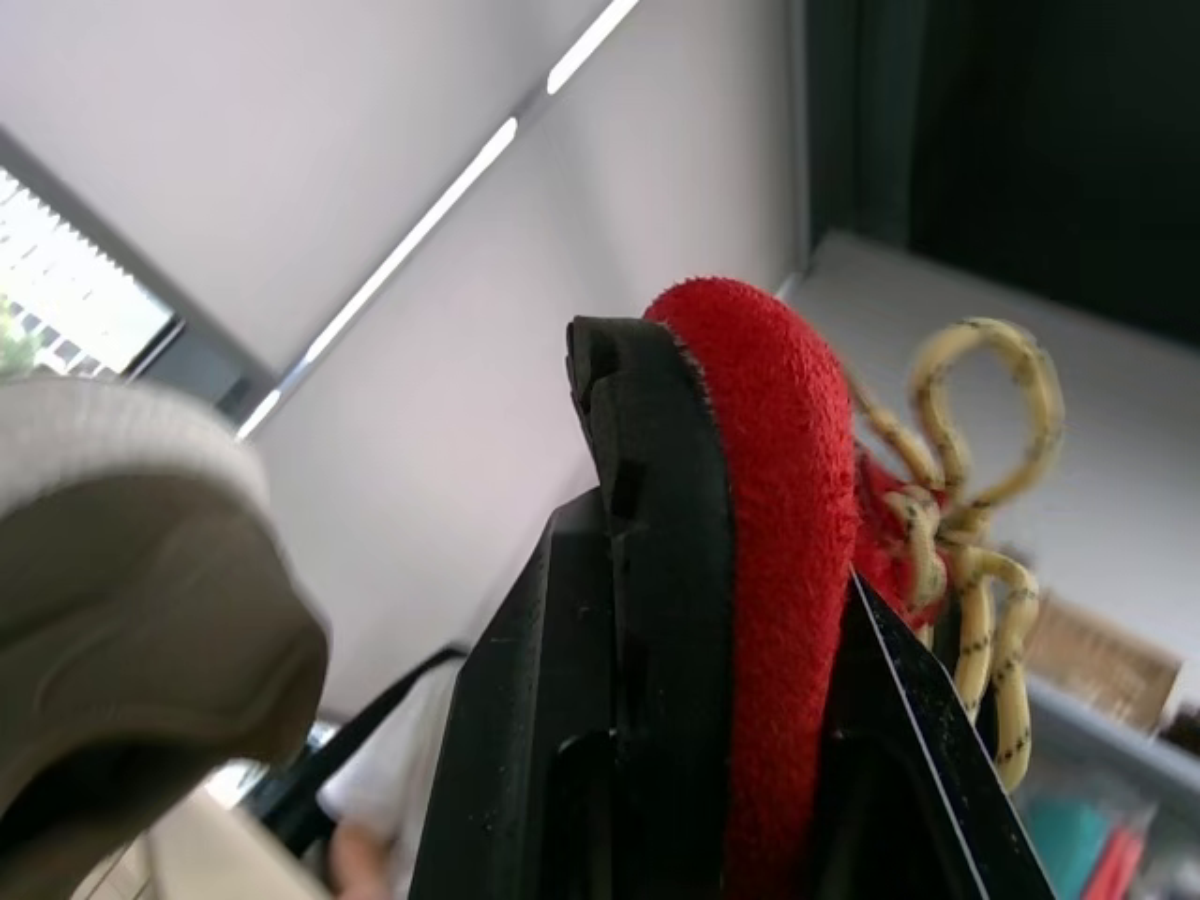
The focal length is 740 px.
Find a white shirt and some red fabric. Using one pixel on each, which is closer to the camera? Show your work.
White shirt: at (381, 788), depth ≈ 99.9 cm
Red fabric: at (773, 375), depth ≈ 6.5 cm
Comparison: 6.5 < 99.9
Closer to the camera: red fabric
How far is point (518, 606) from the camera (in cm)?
7.2
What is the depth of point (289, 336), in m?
1.106
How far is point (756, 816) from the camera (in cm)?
5.9
